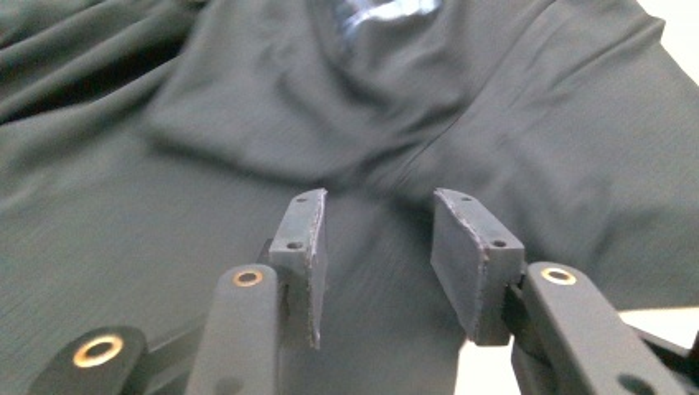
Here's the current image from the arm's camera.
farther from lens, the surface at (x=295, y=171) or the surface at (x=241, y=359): The surface at (x=295, y=171)
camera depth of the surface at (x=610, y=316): 57 millimetres
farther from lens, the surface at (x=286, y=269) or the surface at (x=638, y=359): The surface at (x=286, y=269)
